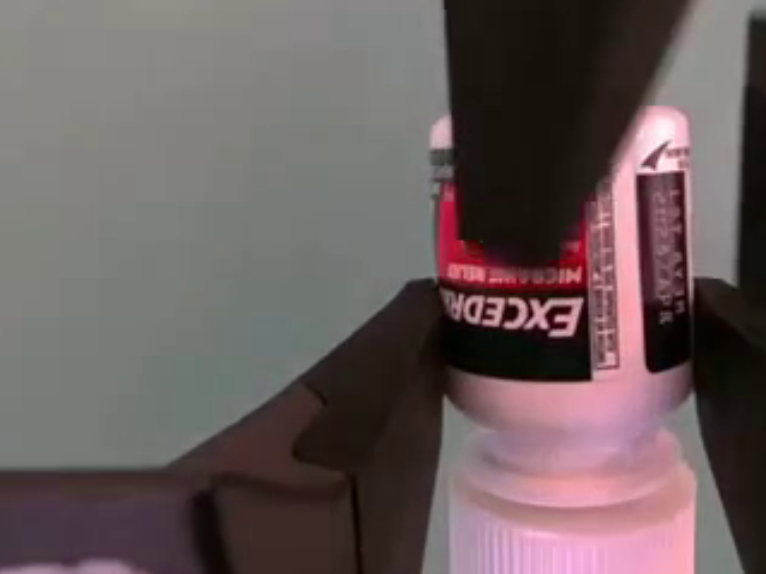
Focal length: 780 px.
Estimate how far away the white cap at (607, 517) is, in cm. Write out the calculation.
Real span ~ 2.9 cm
Edges: (452, 517), (692, 517)
Span in pixels = 692 - 452 = 240 px
Depth = focal length * real span / span in pixels = 780 * 2.9 / 240 = 9.4 cm
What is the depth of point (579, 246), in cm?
8.7
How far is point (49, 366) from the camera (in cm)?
15.0
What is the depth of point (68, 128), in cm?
17.0
